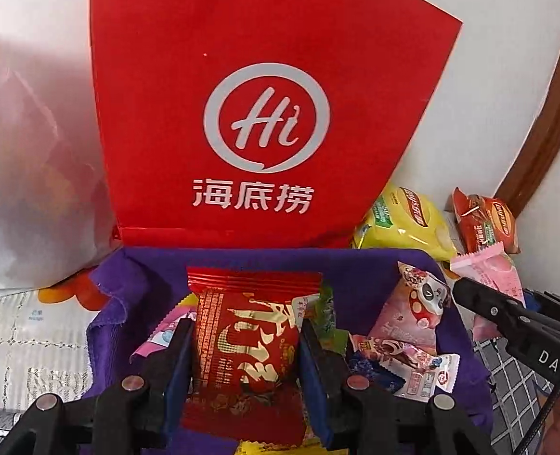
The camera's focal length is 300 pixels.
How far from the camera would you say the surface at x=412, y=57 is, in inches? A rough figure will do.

Close to 6 in.

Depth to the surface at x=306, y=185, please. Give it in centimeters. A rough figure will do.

It's roughly 23 cm from the lens.

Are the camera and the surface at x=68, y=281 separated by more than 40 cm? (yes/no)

No.

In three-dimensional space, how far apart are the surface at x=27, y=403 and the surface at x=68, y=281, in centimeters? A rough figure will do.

About 12 cm apart.

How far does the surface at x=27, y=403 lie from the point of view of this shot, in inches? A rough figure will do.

It's roughly 5 in from the lens.

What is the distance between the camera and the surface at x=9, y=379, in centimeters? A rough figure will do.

Roughly 14 cm.

